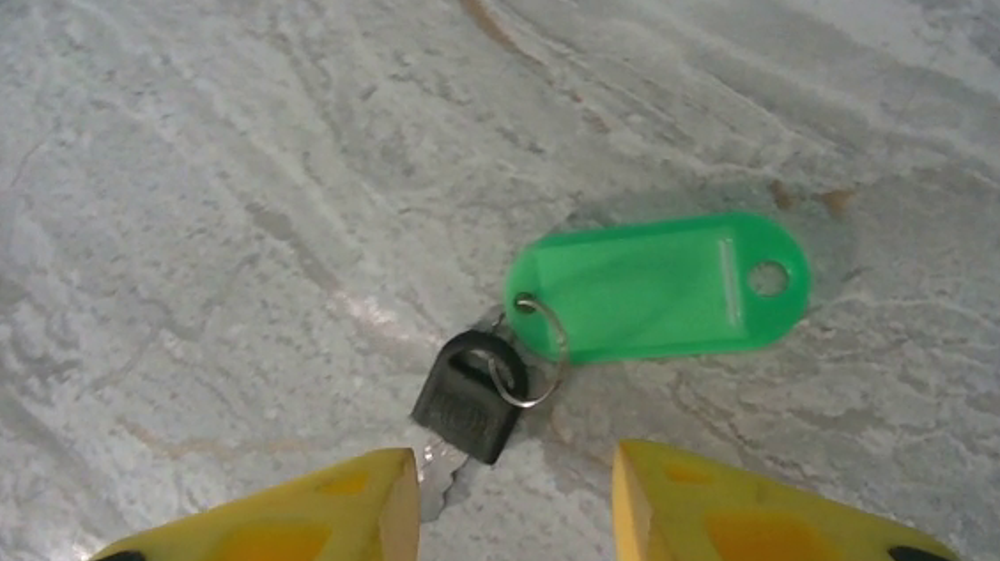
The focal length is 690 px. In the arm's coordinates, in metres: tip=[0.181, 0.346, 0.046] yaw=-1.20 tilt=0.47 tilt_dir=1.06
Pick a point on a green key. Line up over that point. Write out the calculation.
Green key: pixel (657, 287)
Going straight down, the gripper lands at: (566, 405)
Gap right in the image ≈ 0.016 m
Gap up in the image ≈ 0.022 m
Image right, in the arm's axes = (cos(yaw), sin(yaw)) = (cos(-1.20), sin(-1.20)) = (0.362, -0.932)
Image up, in the arm's axes = (-sin(yaw), cos(yaw)) = (0.932, 0.362)
Move = gap right × image right + gap up × image up = 0.016 × (0.362, -0.932) + 0.022 × (0.932, 0.362) = (0.026, -0.007) m
New position = tip + move = (0.181, 0.346) + (0.026, -0.007) = (0.207, 0.339) m
Distance to move = √(0.026² + (-0.007)²) = 0.027 m
Lined up already (within 0.02 m)? 0.027 ≥ 0.02, so no
